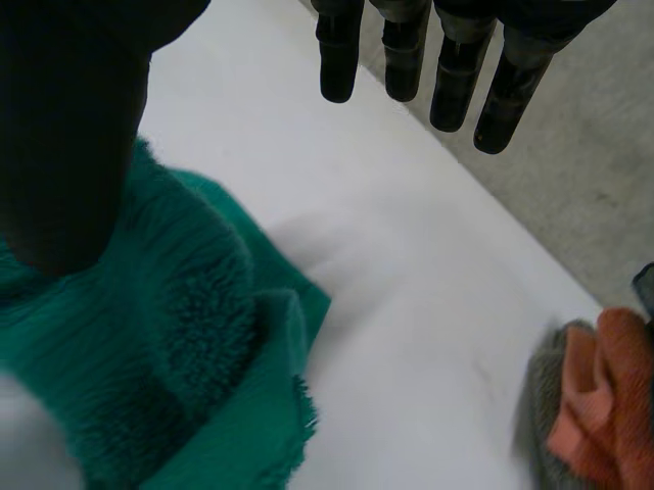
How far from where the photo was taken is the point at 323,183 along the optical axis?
1.179ft

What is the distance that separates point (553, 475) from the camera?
10.03 inches

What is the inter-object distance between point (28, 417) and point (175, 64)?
0.295 meters

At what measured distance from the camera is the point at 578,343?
340 millimetres

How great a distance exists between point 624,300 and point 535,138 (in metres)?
0.271

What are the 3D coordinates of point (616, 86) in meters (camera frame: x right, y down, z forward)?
(0.384, -0.204, 0.522)

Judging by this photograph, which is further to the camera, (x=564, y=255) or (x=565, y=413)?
(x=564, y=255)

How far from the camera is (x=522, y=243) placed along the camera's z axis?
57.5cm

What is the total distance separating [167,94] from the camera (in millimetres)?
311

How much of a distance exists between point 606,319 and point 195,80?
401 millimetres

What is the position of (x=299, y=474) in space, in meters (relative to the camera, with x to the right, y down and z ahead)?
(-0.011, 0.108, 0.185)

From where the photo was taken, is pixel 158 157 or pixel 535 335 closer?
pixel 158 157

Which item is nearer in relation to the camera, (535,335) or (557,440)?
(557,440)

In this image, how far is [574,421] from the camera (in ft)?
0.786

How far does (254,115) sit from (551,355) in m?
0.338

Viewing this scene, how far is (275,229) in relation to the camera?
0.284 m

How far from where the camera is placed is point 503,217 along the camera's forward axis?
602mm

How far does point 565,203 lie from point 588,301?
0.483ft

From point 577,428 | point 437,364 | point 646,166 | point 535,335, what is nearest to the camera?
point 577,428

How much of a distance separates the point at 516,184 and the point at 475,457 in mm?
478

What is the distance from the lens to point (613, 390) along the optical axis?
0.240m

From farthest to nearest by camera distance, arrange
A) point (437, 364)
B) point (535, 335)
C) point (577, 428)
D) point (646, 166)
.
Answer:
point (646, 166) → point (535, 335) → point (437, 364) → point (577, 428)

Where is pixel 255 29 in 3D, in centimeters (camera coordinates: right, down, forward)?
(-8.5, -26.8, 50.3)
